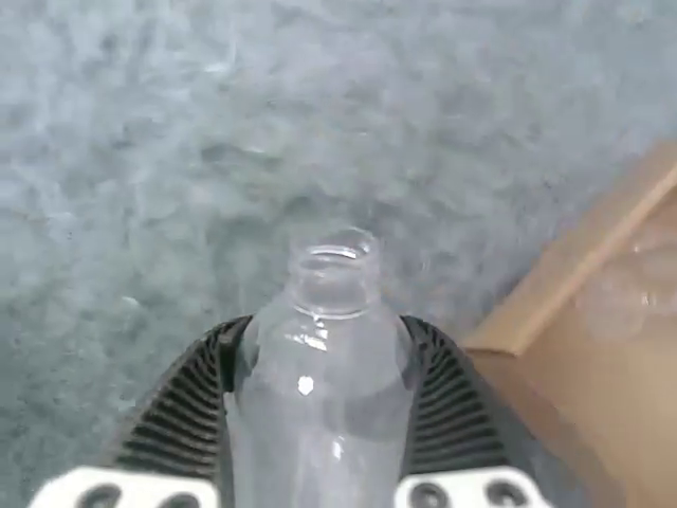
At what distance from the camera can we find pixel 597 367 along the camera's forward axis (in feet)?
0.801

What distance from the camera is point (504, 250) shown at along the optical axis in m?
0.234

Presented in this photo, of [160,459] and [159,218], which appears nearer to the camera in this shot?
[160,459]

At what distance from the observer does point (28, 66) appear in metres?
0.221

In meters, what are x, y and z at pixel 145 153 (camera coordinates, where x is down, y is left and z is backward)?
(-0.046, 0.093, -0.220)

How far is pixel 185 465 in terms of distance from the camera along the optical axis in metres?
0.083

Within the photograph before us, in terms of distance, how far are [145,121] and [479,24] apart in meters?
0.178

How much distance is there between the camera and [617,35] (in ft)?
0.869

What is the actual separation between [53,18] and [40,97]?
41 millimetres

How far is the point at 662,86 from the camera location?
264 millimetres

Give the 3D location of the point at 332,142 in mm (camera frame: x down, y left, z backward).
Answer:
(-55, 7, -232)

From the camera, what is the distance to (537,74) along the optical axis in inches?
9.94

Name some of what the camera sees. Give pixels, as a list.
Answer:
- clear open-necked bottle (329, 360)

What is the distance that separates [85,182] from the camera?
0.215 meters

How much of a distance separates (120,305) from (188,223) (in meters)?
0.046

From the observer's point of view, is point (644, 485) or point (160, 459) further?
point (644, 485)

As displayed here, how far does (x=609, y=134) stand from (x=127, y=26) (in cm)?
25.0

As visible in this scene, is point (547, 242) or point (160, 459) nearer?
point (160, 459)
